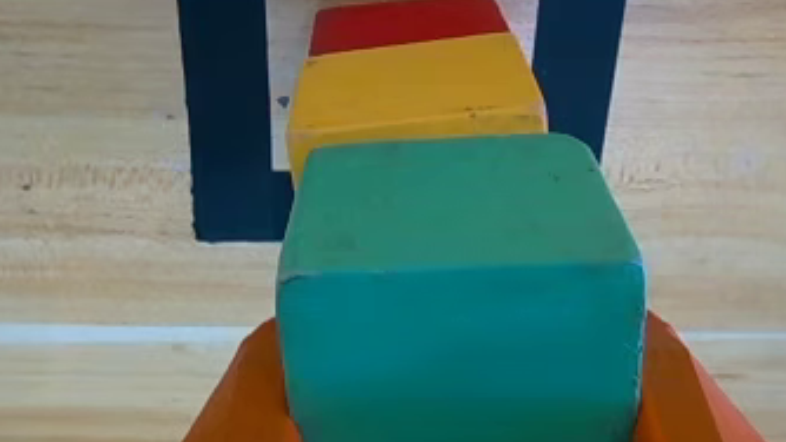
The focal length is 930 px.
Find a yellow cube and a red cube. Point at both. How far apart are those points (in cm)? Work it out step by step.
Yellow cube: at (413, 97), depth ≈ 14.8 cm
Red cube: at (408, 22), depth ≈ 18.9 cm
Difference across the image ≈ 2.4 cm
Depth difference = 18.9 − 14.8 = 4.1 cm
Distance = √(difference across the image² + depth difference²) = √(2.4² + 4.1²) = 4.8 cm
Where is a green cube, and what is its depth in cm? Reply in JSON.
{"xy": [457, 337], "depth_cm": 10.8}
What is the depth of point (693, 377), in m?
0.116
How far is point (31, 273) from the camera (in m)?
0.244
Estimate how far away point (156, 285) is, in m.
0.247
